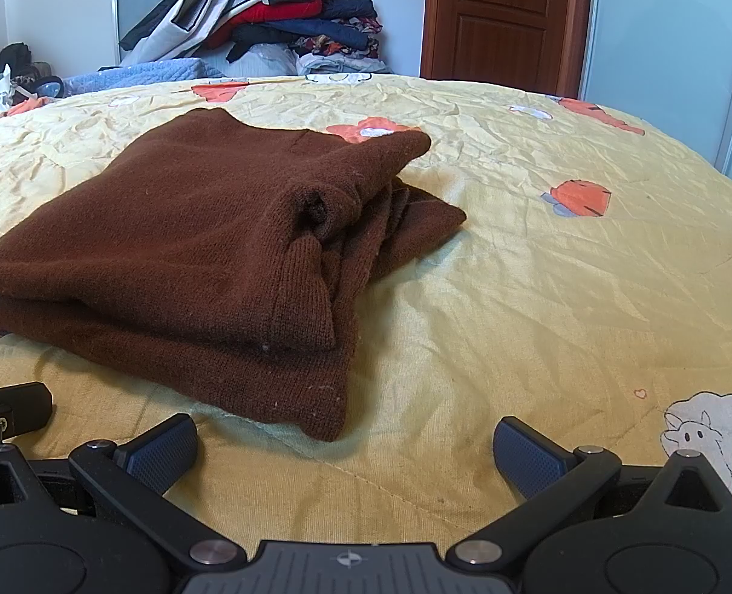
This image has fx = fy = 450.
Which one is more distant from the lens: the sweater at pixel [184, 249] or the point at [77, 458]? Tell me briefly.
Looks like the sweater at pixel [184, 249].

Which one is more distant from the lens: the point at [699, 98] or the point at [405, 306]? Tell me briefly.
Looks like the point at [699, 98].

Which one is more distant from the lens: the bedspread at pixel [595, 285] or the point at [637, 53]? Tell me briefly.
Looks like the point at [637, 53].

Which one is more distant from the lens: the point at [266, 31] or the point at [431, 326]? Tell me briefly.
Looks like the point at [266, 31].

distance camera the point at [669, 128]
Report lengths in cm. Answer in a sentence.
It's roughly 89 centimeters from the lens.

